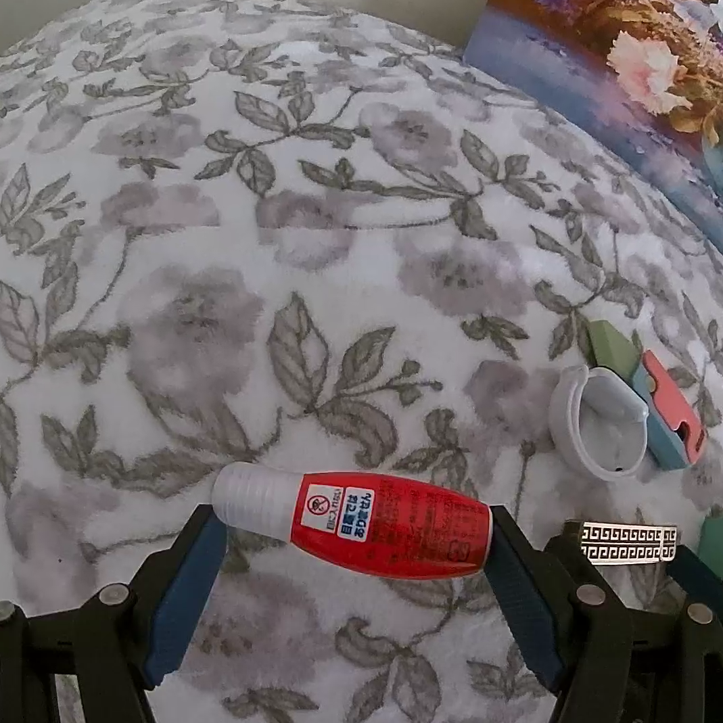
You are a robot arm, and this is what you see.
A list of the two items meant to run from left to right was accidentally written right to left. Which item heads that mistaken list, the white cap located at 253,498 or the red bottle located at 366,523?
(a) the red bottle
(b) the white cap
Answer: (a)
If my eyes are on the red bottle located at 366,523 and I'm where the camera is, should I glance left or right to spot the white cap located at 253,498?
(a) left
(b) right
Answer: (a)
